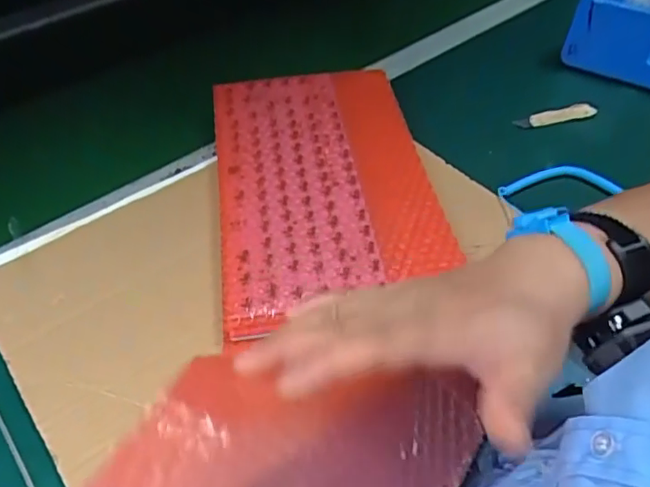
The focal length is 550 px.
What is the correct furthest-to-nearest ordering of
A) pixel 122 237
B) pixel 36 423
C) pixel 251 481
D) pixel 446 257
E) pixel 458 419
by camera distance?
pixel 122 237
pixel 446 257
pixel 36 423
pixel 458 419
pixel 251 481

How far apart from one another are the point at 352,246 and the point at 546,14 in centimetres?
59.8

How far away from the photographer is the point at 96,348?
0.408 metres

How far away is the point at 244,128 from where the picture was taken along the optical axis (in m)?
0.552

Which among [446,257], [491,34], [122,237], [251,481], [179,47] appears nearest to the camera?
[251,481]

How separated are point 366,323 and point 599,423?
0.380 ft

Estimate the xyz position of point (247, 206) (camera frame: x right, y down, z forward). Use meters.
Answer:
(-0.066, -0.031, 0.470)

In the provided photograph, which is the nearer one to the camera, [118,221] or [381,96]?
[118,221]

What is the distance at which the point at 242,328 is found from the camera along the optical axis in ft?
1.302

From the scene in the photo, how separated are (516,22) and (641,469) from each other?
714 mm

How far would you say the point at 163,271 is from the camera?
0.465 m

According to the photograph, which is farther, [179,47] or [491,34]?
[179,47]

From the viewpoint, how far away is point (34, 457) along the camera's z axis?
354mm

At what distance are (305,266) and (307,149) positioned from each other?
14.3cm

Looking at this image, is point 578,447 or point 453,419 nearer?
point 578,447

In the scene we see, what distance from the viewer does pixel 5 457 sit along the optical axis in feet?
1.176

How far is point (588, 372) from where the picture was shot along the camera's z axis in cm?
32.1

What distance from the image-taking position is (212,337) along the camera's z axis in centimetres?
41.3

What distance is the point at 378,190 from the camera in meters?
0.479

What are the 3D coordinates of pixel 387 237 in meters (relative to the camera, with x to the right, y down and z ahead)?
(0.050, -0.004, 0.440)

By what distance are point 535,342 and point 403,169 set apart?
0.886 ft

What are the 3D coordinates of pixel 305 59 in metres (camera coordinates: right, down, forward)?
(-0.039, -0.374, 1.140)

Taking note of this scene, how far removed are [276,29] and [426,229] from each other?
725mm
